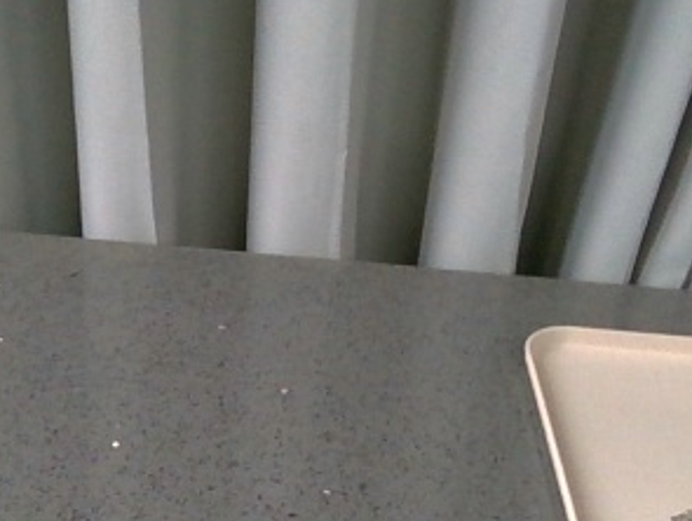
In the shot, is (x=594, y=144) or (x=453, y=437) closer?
(x=453, y=437)

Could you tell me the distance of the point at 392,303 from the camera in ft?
2.159

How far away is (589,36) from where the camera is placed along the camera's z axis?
2.193ft

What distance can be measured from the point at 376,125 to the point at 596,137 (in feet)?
0.495

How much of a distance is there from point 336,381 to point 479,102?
0.223 m

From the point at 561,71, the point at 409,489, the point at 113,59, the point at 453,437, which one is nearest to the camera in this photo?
the point at 409,489

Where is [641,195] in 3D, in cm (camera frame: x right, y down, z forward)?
(20.0, -4.2, 68.8)

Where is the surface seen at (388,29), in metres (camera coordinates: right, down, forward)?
(0.026, -0.152, 0.650)

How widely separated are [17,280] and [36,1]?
196 mm

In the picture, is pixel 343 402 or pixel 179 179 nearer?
pixel 343 402

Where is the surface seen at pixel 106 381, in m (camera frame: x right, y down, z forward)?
(-0.140, 0.070, 0.533)

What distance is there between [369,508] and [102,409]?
0.526ft

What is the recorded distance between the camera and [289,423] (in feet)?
1.693

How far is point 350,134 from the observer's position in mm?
659

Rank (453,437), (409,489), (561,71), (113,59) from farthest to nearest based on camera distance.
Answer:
1. (561,71)
2. (113,59)
3. (453,437)
4. (409,489)

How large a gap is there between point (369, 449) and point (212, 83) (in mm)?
309

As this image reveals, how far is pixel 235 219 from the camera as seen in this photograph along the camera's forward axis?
73.7 centimetres

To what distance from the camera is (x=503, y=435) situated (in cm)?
52.7

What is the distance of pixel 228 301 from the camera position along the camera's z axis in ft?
2.096

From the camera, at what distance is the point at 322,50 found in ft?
2.056

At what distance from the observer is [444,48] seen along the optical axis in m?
0.669

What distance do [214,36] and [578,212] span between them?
0.290m

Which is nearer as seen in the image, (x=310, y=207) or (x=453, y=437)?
(x=453, y=437)
